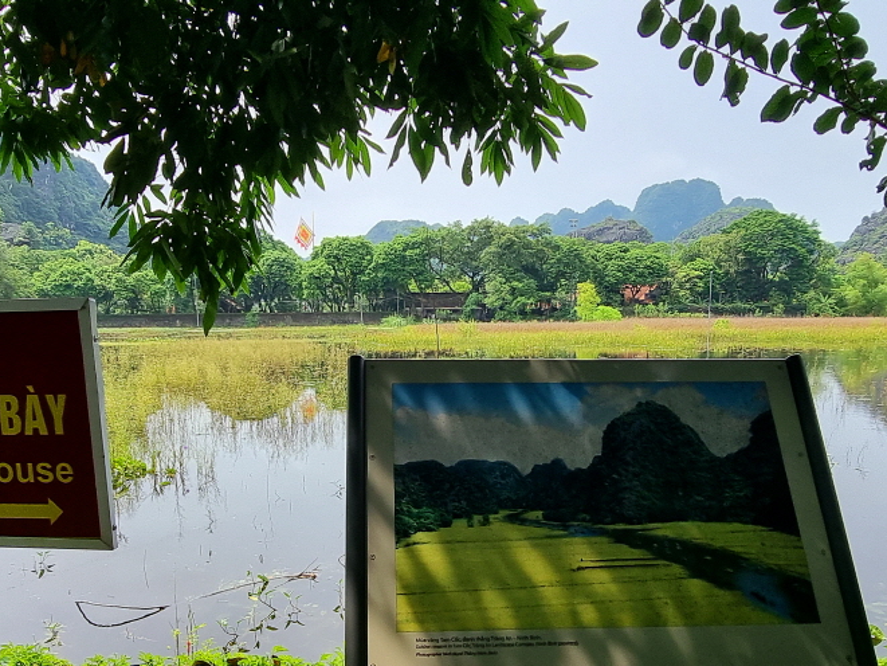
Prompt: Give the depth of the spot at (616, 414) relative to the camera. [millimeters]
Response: That's 1748 millimeters.

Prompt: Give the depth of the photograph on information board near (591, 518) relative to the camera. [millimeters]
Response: That's 1692 millimeters.

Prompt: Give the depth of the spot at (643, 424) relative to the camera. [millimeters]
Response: That's 1749 millimeters.

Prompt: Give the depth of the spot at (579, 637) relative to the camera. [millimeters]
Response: That's 1592 millimeters.

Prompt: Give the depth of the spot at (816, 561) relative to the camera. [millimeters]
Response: That's 1672 millimeters.

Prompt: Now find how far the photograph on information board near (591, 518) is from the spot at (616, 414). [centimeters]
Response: My estimate is 23.9 centimeters.

